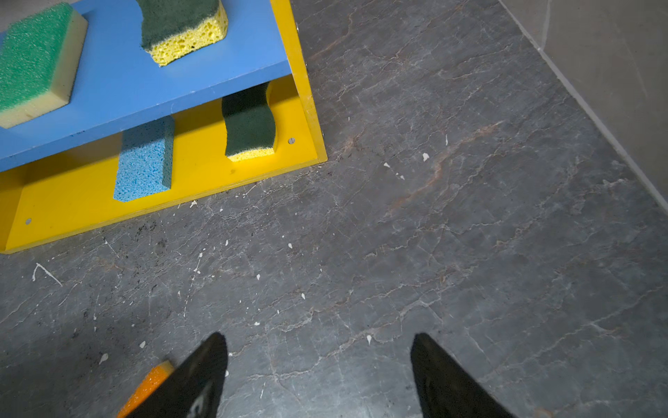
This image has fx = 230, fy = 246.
- Nearer to camera: the spot at pixel (373, 323), or the light blue sponge at (145, 162)?
= spot at pixel (373, 323)
- Can you tell me whether the spot at pixel (550, 28) or the spot at pixel (208, 87) is closer to the camera?
= spot at pixel (208, 87)
- dist the spot at pixel (117, 179) to the light blue sponge at (145, 162) in cm? Digits only.
= 4.6
- Based on this photo, what's the distance between the spot at pixel (550, 28) and the spot at pixel (373, 323) in cm? Digits only.
= 46.9
